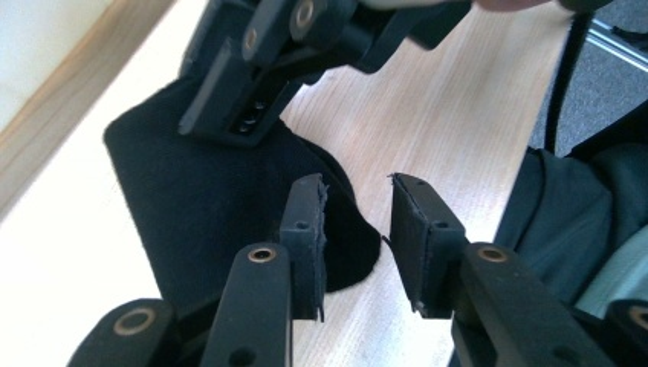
Prompt: what depth is the cloth at x=190, y=190 at
Response: 0.106 meters

Prompt: How far from the camera would you say the surface at x=524, y=23 is?
Response: 0.194 meters

Prompt: Estimate, in the real 3D scene, the distance from the surface at x=311, y=40 to the cloth at x=190, y=190.
Response: 0.063 meters

Prompt: Which is further off, the surface at x=311, y=40 or the surface at x=401, y=162?
Response: the surface at x=401, y=162

Prompt: I'd like the distance from the camera to the surface at x=275, y=20.
Response: 0.073 meters

Prompt: depth of the surface at x=174, y=291
Response: 0.096 meters

Prompt: Distance of the surface at x=237, y=227 from the lens?
Response: 0.104 meters

Prompt: distance the surface at x=193, y=168 and the surface at x=174, y=291
Response: 0.041 meters

